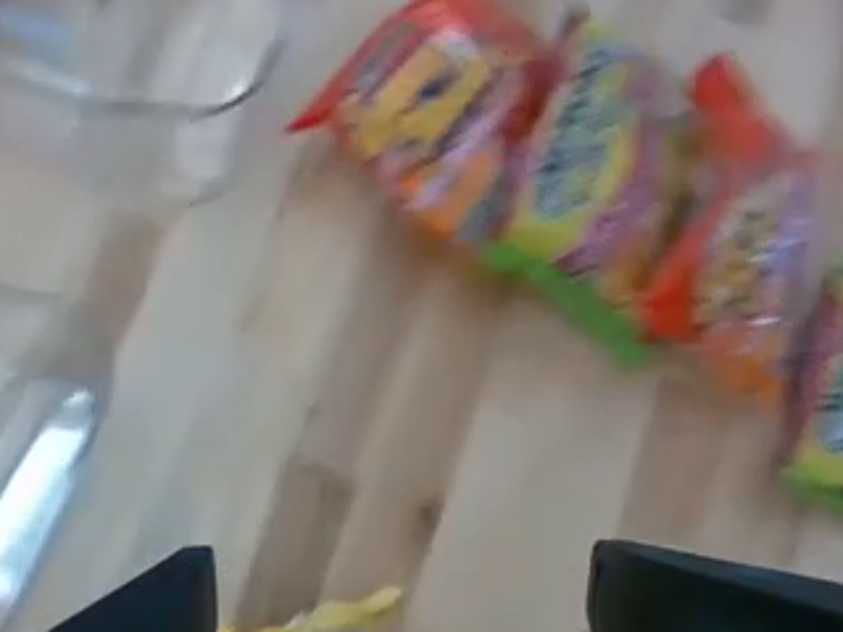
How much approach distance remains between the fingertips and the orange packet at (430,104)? around 353 mm
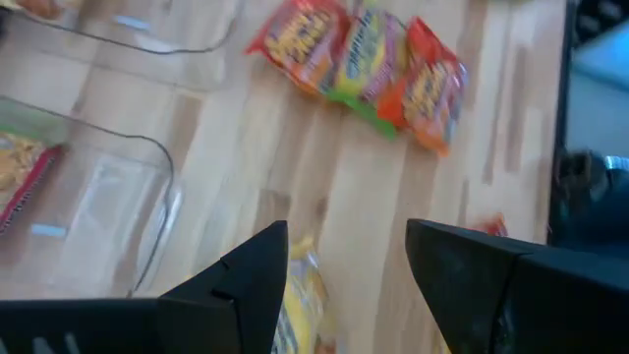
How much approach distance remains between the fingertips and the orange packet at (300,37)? around 318 mm
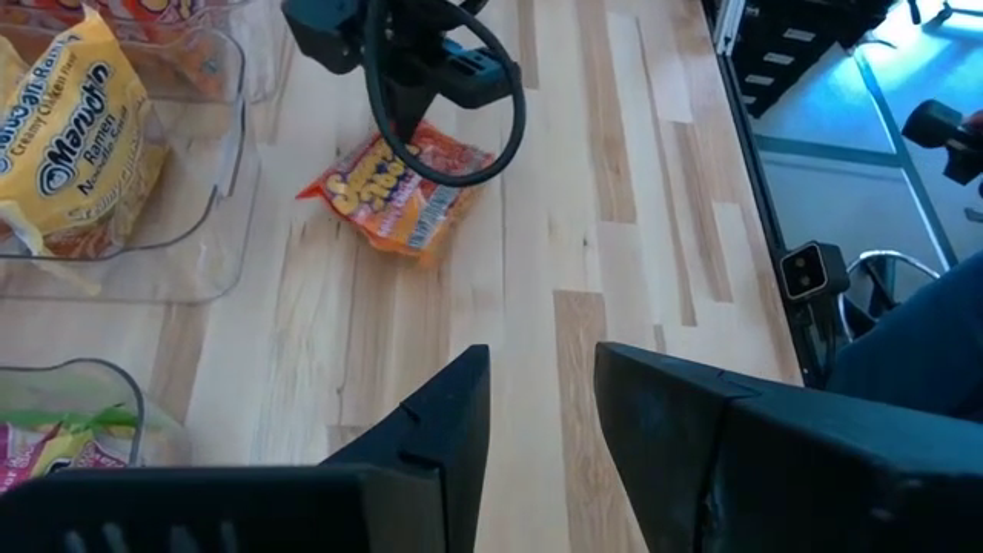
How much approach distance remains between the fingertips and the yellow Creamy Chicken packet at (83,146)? around 203 mm
